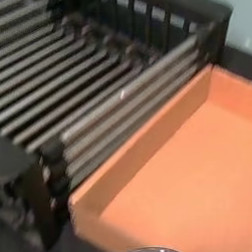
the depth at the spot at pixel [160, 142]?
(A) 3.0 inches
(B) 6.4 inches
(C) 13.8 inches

(C)

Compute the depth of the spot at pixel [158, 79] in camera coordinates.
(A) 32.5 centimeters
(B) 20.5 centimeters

(A)

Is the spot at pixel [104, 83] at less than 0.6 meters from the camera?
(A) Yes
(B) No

(A)

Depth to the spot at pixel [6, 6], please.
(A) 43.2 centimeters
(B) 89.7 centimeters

(A)

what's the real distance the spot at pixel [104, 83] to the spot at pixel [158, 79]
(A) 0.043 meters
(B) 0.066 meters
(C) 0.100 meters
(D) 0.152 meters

(C)

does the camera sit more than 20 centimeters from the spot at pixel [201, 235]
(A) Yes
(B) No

(A)

